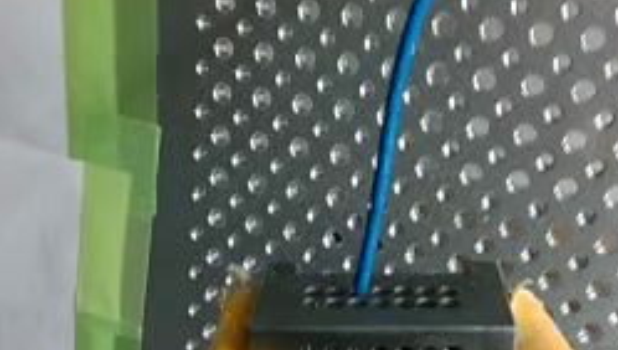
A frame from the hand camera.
Looking at this photo, is the point at (130, 197) farther from the camera than the point at (368, 21)?
Yes
Looking at this photo, is the point at (85, 83) farther from the camera than the point at (457, 162)?
Yes
How far does the camera sit from the point at (214, 291), in centimeters? Digits only.
37.8
Checking: how far is the point at (40, 234) from my camera right now, in centimeters? Digits only.
41.1
Give me the direct distance from the point at (368, 21) to the point at (457, 162). (Unit: centimeters) Digits only.
7.2
Determine whether the point at (313, 256) is positioned at a distance of less than 20 centimetres from the camera.
No
